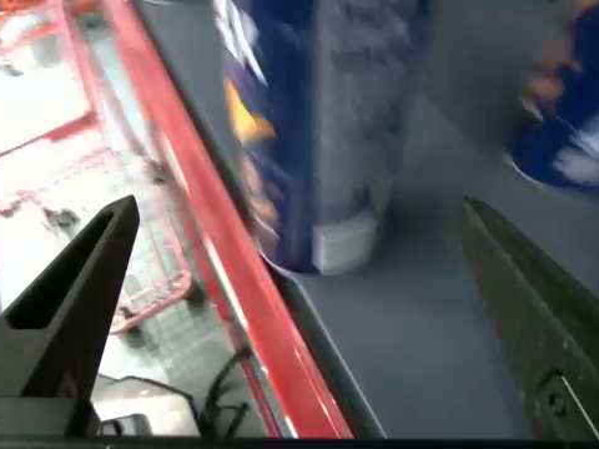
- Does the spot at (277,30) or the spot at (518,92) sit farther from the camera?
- the spot at (518,92)
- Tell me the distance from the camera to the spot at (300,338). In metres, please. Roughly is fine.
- approximately 0.19 m
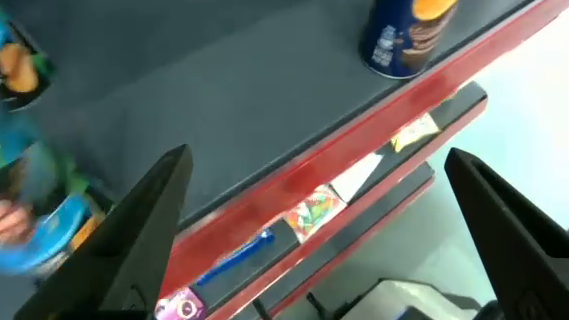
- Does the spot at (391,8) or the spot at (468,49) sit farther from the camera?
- the spot at (468,49)
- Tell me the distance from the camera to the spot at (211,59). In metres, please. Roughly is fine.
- approximately 0.31 m
